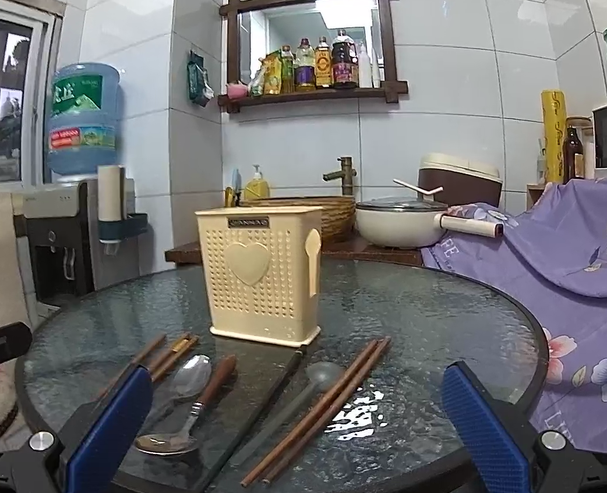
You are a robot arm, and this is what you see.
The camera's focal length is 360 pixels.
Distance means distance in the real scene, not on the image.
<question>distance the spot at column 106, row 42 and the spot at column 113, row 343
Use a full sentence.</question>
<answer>A straight line from the spot at column 106, row 42 to the spot at column 113, row 343 would be 131.2 centimetres long.</answer>
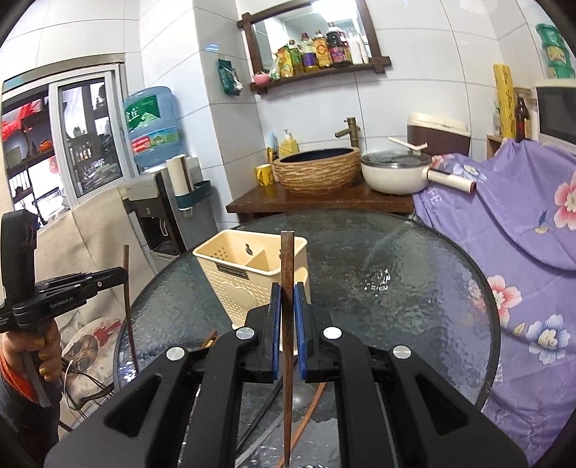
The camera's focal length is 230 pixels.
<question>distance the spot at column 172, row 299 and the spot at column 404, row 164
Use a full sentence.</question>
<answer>A straight line from the spot at column 172, row 299 to the spot at column 404, row 164 would be 77.8 centimetres long.</answer>
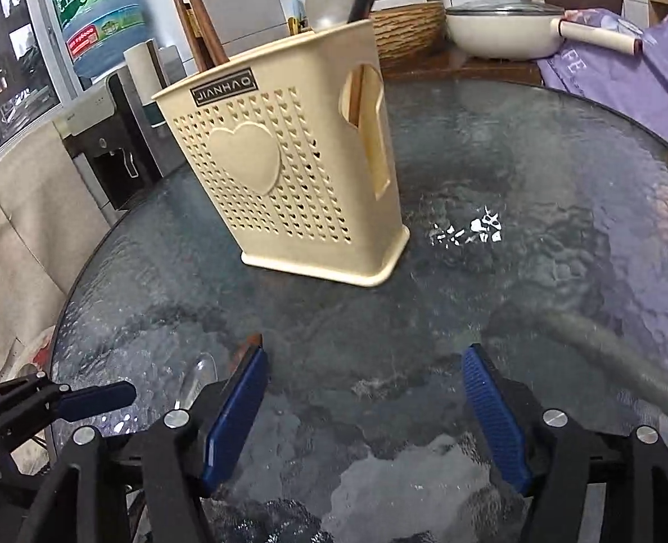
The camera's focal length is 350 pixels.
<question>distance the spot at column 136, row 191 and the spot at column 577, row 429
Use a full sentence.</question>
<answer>A straight line from the spot at column 136, row 191 to the spot at column 577, row 429 would be 116.2 centimetres long.</answer>
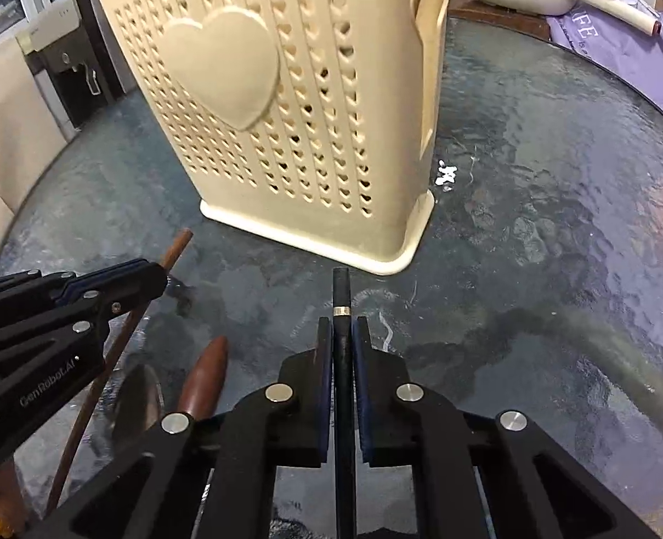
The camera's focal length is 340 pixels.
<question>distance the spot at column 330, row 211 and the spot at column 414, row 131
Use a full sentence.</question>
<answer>A straight line from the spot at column 330, row 211 to the spot at column 414, row 131 would be 5.2 centimetres long.</answer>
